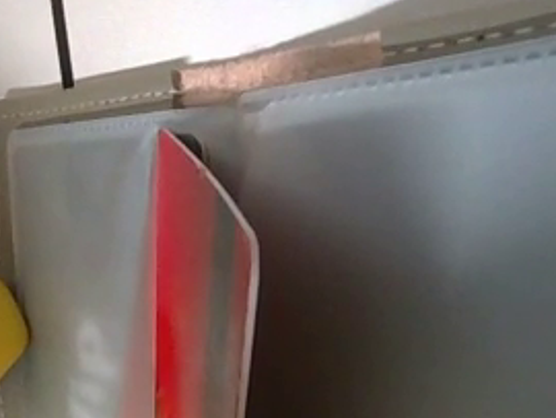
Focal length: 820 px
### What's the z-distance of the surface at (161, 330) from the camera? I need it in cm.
11.4 cm.

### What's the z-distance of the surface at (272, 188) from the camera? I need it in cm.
10.5 cm.

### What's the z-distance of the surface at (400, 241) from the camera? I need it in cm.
9.0 cm.

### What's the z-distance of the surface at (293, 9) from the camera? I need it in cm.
10.3 cm.

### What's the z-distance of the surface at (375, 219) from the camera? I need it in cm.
9.3 cm.

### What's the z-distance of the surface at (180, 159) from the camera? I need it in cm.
10.6 cm.

